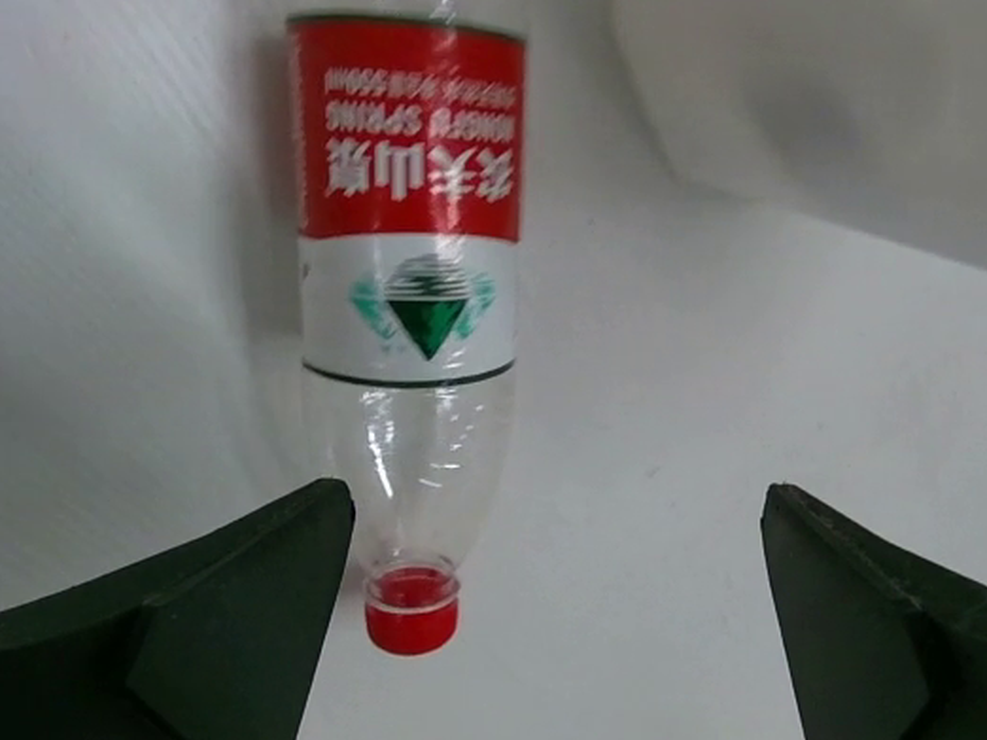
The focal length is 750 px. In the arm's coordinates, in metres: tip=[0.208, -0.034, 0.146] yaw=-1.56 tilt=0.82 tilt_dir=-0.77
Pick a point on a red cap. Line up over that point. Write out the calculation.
Red cap: at (411, 600)
Spot straight below the gripper: (396, 400)
Error right in the image ≈ 0.005 m
Error up in the image ≈ -0.075 m
Image right, in the arm's axes = (cos(yaw), sin(yaw)) = (cos(-1.56), sin(-1.56)) = (0.011, -1.000)
Image up, in the arm's axes = (-sin(yaw), cos(yaw)) = (1.000, 0.011)
Move = error right * image right + error up * image up = 0.005 * (0.011, -1.000) + (-0.075) * (1.000, 0.011) = (-0.075, -0.006) m
New position = tip + move = (0.208, -0.034) + (-0.075, -0.006) = (0.133, -0.040) m
Length of the move = sqrt((-0.075)^2 + (-0.006)^2) = 0.075 m
Already lined up (within 0.02 m)? 0.075 >= 0.02, so no
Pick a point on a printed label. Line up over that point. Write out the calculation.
Printed label: at (407, 105)
Spot straight below the gripper: (396, 400)
Error right in the image ≈ 0.008 m
Error up in the image ≈ 0.077 m
Image right, in the arm's axes = (cos(yaw), sin(yaw)) = (cos(-1.56), sin(-1.56)) = (0.011, -1.000)
Image up, in the arm's axes = (-sin(yaw), cos(yaw)) = (1.000, 0.011)
Move = error right * image right + error up * image up = 0.008 * (0.011, -1.000) + 0.077 * (1.000, 0.011) = (0.077, -0.007) m
New position = tip + move = (0.208, -0.034) + (0.077, -0.007) = (0.285, -0.041) m
Length of the move = sqrt(0.077^2 + (-0.007)^2) = 0.077 m
Already lined up (within 0.02 m)? 0.077 >= 0.02, so no
